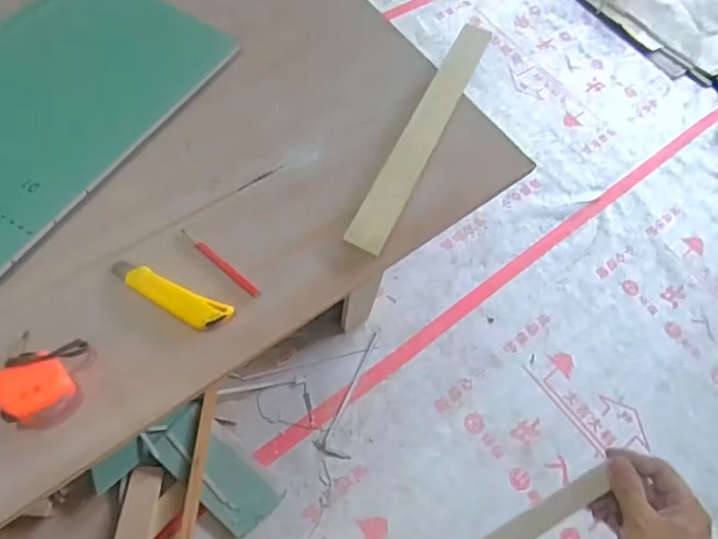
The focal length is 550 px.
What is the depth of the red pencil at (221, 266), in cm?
68.8
